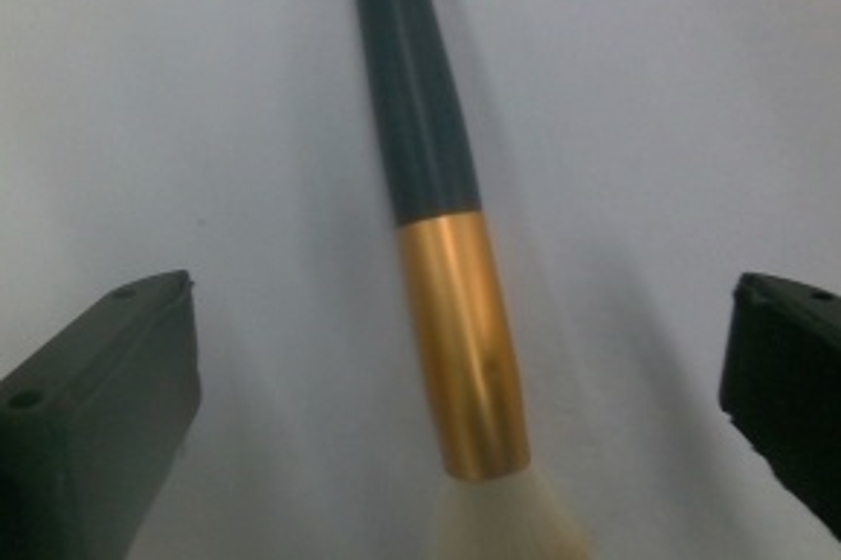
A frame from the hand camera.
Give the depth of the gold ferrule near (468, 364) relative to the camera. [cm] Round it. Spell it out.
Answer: Eleven centimetres.
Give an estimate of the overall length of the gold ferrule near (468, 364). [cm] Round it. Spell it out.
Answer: Five centimetres.
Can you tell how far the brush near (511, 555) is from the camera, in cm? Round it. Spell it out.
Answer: Eleven centimetres.
